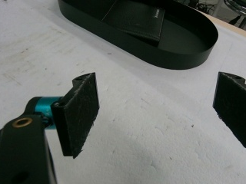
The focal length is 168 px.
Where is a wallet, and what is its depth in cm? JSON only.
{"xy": [135, 17], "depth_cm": 28.0}
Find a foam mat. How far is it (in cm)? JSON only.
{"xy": [153, 127], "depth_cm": 17.7}
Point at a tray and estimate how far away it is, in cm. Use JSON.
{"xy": [180, 57], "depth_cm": 22.0}
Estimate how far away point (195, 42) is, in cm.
29.1
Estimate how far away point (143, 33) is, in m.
0.257
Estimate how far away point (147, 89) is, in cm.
20.8
